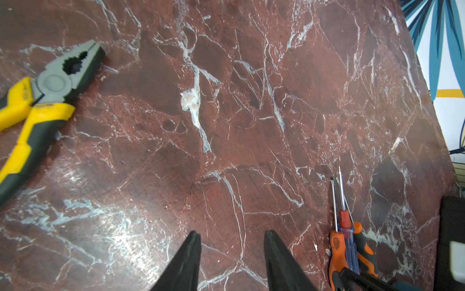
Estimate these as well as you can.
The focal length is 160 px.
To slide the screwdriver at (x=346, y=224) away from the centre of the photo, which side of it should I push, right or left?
Left.
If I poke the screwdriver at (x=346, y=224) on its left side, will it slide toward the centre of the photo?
No.
